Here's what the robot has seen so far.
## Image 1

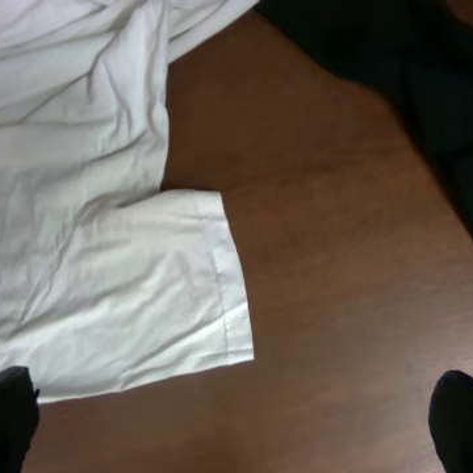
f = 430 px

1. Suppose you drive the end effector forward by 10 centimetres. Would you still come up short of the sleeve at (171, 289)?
yep
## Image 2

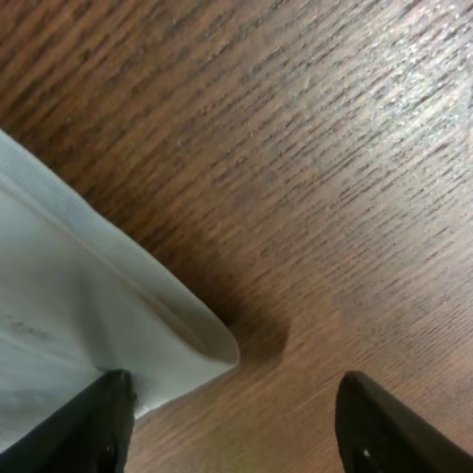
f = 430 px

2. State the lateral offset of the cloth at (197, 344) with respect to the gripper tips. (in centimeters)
left by 0.8
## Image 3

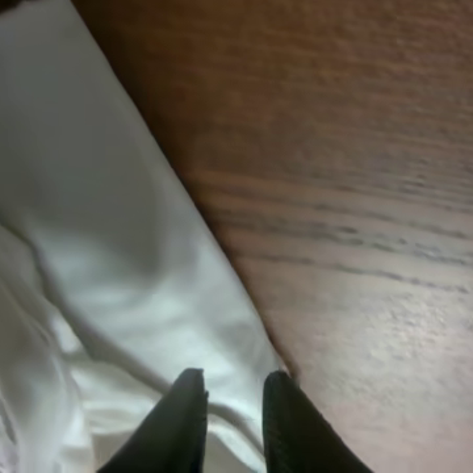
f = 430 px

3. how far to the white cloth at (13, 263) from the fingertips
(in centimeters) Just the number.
8.8
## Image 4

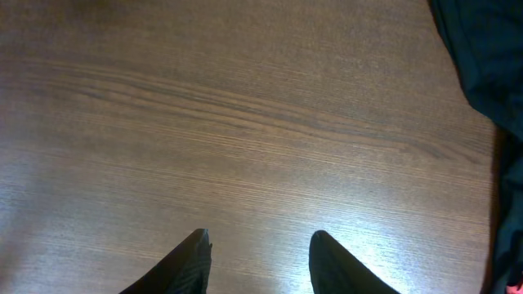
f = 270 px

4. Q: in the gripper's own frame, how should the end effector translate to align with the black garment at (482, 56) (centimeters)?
right by 25.8 / up by 3.9
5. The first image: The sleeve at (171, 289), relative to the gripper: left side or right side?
left
